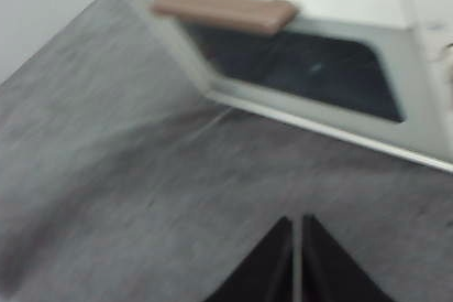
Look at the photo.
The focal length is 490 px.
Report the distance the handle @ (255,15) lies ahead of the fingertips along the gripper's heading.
~226 millimeters

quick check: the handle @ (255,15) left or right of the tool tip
left

